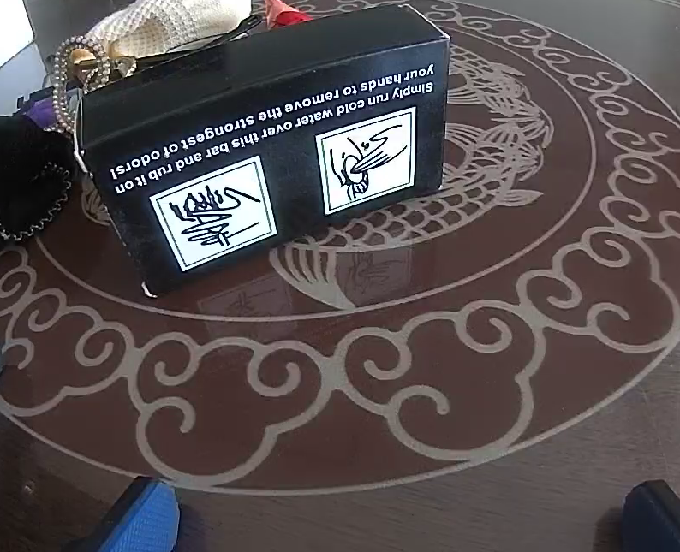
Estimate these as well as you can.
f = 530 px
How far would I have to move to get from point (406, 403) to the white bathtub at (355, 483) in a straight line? no white bathtub visible
What's the z-distance of point (354, 450) from the camera? 118 millimeters
